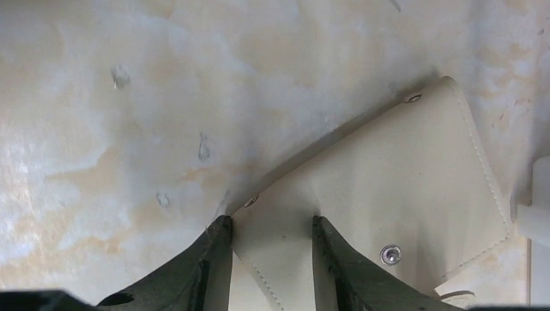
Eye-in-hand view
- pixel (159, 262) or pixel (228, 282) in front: pixel (228, 282)
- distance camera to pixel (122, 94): 13.2 cm
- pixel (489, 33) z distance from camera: 14.9 cm
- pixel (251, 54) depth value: 13.6 cm
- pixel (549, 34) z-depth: 15.3 cm
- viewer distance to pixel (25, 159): 13.1 cm
